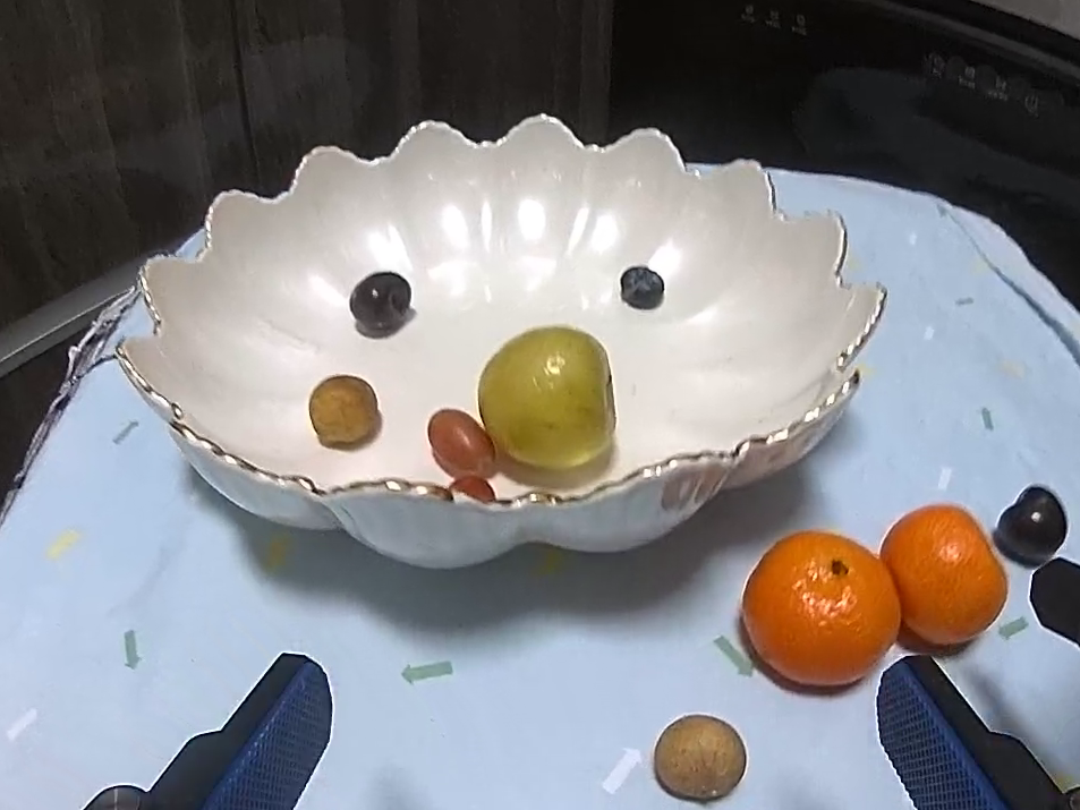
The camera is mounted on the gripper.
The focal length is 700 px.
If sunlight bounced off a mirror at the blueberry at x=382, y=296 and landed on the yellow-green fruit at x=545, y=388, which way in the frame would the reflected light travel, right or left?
right

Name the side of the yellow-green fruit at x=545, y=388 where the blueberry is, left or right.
left

